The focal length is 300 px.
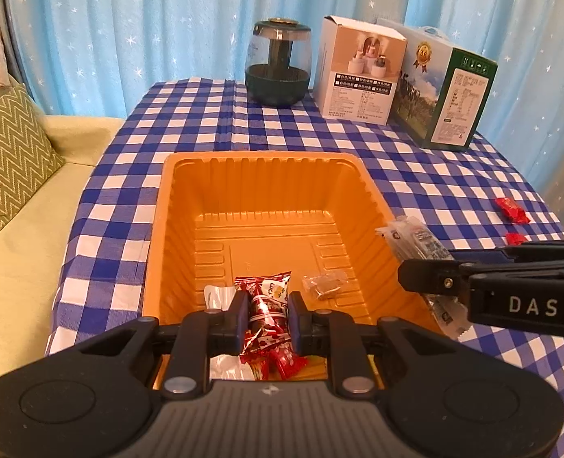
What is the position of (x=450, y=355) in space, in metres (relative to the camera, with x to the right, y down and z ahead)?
(0.045, 0.033, 0.066)

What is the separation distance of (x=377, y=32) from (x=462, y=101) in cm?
19.5

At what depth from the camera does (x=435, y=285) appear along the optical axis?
5.71 inches

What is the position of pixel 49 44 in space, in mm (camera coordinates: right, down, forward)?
(-852, -685, 714)

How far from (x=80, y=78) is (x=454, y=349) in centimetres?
123.2

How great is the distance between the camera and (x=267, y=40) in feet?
1.558

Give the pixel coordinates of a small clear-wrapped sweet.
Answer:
[325, 286]

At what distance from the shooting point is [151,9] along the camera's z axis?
65.2 centimetres

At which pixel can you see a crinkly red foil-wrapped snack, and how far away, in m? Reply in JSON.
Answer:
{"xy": [266, 313], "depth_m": 0.140}

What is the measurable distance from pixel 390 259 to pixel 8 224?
3.395ft

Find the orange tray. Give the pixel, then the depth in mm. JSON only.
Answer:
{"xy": [266, 162], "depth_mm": 313}

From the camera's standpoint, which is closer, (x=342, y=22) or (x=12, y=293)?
(x=342, y=22)

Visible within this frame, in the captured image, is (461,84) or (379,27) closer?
(461,84)

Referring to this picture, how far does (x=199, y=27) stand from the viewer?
0.702 meters

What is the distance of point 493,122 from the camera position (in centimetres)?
76.0

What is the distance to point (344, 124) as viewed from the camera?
20.86 inches

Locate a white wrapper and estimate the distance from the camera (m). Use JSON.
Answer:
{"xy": [217, 294], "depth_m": 0.246}

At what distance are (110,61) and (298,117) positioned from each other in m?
0.748

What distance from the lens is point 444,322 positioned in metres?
0.153

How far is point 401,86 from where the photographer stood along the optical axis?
531 mm

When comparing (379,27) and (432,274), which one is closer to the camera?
(432,274)
